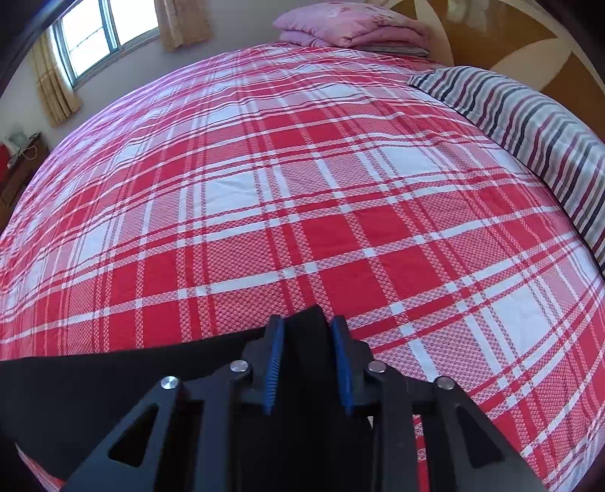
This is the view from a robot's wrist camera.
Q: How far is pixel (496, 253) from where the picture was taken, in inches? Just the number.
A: 5.2
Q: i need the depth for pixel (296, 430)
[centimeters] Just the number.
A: 8.7
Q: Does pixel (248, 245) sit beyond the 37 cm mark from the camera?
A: Nope.
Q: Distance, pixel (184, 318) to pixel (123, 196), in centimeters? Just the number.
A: 18.3
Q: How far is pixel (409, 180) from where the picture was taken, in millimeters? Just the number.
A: 176
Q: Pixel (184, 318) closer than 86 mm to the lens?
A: Nope.
